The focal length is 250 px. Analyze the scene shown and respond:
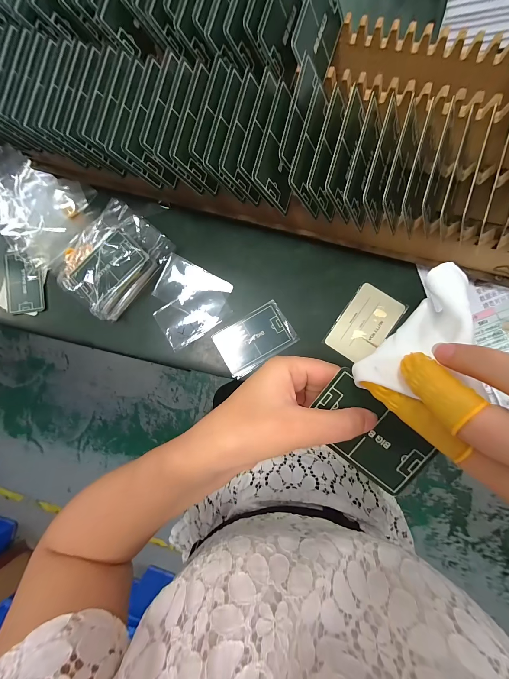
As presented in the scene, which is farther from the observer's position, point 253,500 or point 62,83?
point 253,500

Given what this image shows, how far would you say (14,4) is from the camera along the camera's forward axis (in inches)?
8.59

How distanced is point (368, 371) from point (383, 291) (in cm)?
16.7

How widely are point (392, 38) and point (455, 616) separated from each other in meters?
0.47

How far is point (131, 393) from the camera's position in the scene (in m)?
1.11

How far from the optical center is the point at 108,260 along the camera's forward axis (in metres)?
0.29

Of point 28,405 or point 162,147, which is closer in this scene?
point 162,147

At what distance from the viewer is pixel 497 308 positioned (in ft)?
0.88

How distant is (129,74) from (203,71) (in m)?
0.06

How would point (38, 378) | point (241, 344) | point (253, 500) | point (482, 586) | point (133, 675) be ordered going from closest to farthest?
point (133, 675), point (241, 344), point (253, 500), point (482, 586), point (38, 378)

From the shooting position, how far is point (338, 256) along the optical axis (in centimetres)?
28.5

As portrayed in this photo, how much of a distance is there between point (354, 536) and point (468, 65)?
436mm

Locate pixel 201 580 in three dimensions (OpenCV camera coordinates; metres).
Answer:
(-0.041, 0.185, 0.189)

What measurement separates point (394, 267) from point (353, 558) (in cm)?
28.5

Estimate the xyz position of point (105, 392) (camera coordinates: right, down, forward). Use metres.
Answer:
(-0.684, 0.241, 1.128)

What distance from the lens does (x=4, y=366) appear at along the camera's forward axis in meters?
1.19

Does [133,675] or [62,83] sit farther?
[62,83]

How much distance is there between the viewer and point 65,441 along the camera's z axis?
3.764 feet

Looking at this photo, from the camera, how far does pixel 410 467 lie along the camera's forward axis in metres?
0.17

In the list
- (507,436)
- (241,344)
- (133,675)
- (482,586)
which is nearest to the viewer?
(507,436)

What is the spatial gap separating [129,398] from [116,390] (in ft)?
0.23

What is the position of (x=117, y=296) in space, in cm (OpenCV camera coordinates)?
(-16.2, -5.1, 29.3)

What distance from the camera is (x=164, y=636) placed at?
163mm
